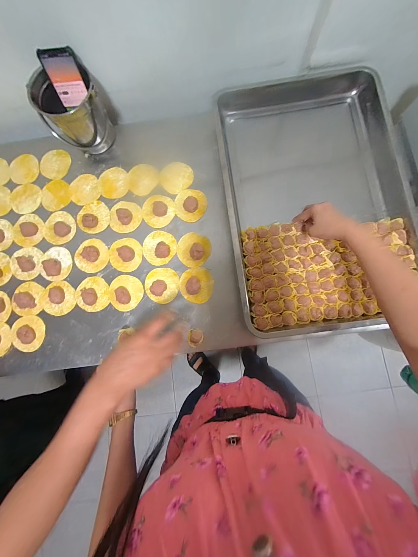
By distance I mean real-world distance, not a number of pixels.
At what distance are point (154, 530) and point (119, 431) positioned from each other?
259 millimetres

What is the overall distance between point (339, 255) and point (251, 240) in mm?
190

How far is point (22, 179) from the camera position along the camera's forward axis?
1.832 ft

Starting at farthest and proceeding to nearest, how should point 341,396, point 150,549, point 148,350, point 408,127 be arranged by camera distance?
point 341,396
point 408,127
point 148,350
point 150,549

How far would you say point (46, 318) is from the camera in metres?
0.510

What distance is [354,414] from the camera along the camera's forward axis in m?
1.139

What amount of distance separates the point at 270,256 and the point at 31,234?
1.907 ft

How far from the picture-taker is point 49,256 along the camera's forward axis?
528 mm

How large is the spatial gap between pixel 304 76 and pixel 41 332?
875 millimetres

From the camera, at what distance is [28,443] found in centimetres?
48.6

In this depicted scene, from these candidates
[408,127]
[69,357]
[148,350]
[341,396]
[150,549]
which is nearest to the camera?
[150,549]

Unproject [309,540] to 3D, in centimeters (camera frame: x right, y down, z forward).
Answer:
(6.7, 17.4, 14.3)

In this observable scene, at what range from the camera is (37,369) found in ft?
1.628

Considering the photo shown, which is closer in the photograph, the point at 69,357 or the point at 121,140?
the point at 69,357

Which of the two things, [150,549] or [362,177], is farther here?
[362,177]

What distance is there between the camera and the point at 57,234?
1.737 feet

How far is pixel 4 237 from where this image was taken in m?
0.543

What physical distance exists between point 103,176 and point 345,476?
678mm

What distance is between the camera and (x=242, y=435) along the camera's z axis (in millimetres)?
242

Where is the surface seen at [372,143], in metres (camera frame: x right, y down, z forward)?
(0.381, -0.314, 0.504)

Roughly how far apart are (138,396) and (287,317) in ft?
3.428

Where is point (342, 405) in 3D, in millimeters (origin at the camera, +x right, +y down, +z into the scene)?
(719, 688, 1166)

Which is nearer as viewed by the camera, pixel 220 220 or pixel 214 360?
pixel 220 220
